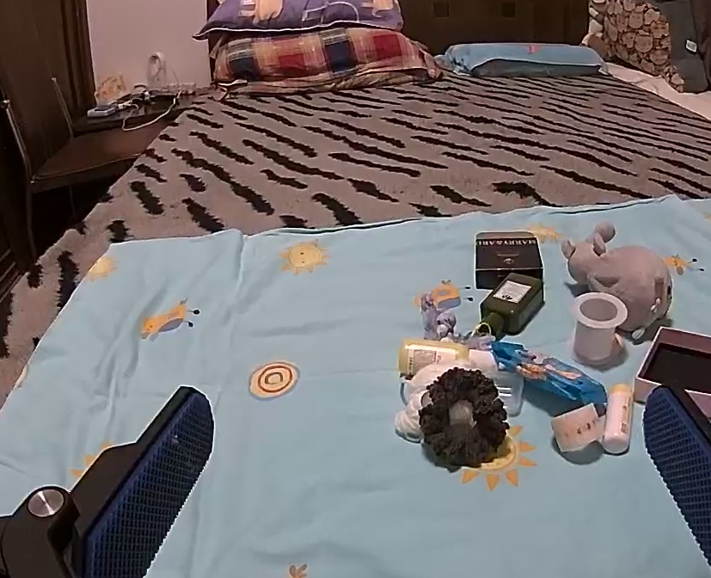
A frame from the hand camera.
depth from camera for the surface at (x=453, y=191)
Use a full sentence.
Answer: The camera depth at the surface at (x=453, y=191) is 78.5 cm.
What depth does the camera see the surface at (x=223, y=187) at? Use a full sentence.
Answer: Seen from the camera, the surface at (x=223, y=187) lies at a depth of 87.8 cm.
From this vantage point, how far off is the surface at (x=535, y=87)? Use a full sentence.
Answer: From the viewpoint of this photo, the surface at (x=535, y=87) is 144.8 cm away.
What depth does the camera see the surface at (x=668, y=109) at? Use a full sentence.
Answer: Relative to the camera, the surface at (x=668, y=109) sits at a depth of 121.2 cm.
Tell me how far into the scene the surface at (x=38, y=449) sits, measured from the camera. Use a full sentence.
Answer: The distance from the camera to the surface at (x=38, y=449) is 37.2 cm.
